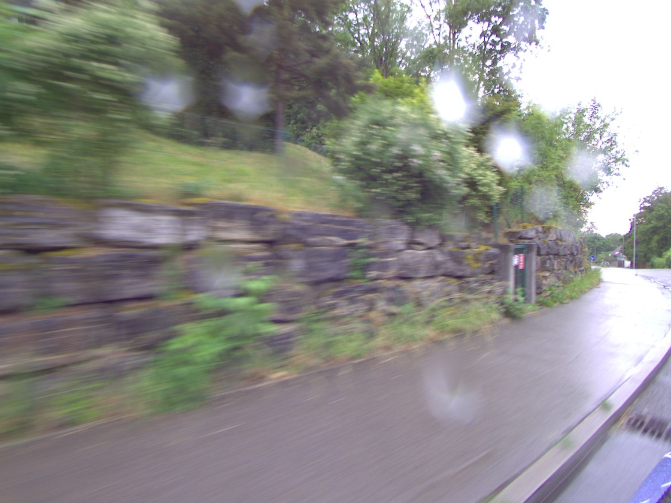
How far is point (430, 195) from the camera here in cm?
662

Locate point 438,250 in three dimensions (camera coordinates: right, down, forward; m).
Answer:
(1.65, -0.02, 6.82)

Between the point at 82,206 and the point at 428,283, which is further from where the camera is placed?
the point at 428,283

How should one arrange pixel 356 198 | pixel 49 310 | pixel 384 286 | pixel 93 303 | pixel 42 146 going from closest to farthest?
1. pixel 49 310
2. pixel 93 303
3. pixel 42 146
4. pixel 384 286
5. pixel 356 198

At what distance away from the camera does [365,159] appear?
6359 mm

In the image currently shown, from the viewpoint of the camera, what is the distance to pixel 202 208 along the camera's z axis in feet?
14.2

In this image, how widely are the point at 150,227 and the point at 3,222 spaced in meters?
1.06

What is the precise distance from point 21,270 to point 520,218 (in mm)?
11252

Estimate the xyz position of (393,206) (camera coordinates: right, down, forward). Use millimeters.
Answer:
(902, -674, 6662)

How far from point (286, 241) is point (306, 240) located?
254 millimetres

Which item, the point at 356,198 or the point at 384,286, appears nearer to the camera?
the point at 384,286

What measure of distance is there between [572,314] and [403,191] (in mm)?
4623

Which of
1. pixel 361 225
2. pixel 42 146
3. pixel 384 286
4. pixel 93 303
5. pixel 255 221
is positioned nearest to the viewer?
pixel 93 303

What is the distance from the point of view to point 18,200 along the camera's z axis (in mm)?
3280

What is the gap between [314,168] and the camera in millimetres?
10243

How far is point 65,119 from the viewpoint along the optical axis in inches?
141

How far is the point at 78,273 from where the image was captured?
11.2 ft

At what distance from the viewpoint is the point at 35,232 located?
334 centimetres

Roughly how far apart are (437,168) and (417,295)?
1912 millimetres

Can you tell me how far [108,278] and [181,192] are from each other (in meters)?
1.45

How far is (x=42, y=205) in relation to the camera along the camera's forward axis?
3.39 m

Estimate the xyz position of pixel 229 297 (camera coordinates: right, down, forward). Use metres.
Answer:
(-1.02, 0.43, 4.12)

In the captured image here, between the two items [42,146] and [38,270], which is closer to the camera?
[38,270]
